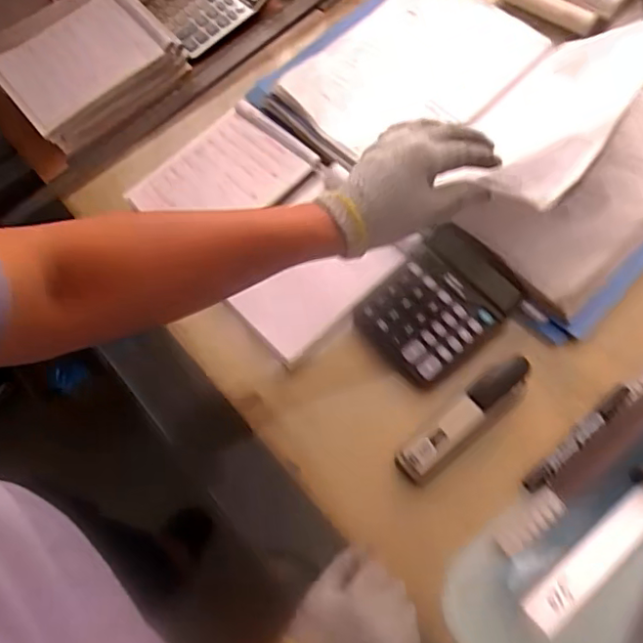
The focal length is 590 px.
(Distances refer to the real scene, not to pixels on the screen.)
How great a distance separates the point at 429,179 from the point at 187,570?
1016 millimetres

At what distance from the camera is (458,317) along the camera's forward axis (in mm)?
596

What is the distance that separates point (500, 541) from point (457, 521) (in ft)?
0.264

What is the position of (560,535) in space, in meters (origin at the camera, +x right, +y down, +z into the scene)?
(0.209, 0.188, 0.523)

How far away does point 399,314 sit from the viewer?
1.987ft

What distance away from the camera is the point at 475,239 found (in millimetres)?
612

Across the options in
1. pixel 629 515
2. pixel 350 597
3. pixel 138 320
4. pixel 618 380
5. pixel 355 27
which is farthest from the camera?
pixel 355 27

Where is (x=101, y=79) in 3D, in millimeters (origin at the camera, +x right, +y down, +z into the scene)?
(-266, -291, 707)

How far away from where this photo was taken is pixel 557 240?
627 millimetres

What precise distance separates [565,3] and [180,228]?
62.9 centimetres

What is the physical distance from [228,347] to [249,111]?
0.278 metres

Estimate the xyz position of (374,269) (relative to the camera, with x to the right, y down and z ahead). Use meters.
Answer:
(0.055, -0.055, 0.620)

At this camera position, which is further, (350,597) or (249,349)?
(249,349)

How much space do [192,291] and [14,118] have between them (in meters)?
0.438

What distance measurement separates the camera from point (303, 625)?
0.479 metres

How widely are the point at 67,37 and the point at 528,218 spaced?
1.906 ft

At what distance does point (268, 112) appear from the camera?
689mm

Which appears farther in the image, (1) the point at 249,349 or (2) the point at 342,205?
(1) the point at 249,349

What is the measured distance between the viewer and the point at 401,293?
2.011 feet

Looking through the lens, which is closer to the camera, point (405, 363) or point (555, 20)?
point (405, 363)

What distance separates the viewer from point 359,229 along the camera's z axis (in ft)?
1.497

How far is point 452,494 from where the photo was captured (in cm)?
61.8

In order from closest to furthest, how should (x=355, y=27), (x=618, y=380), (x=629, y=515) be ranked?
(x=629, y=515), (x=618, y=380), (x=355, y=27)
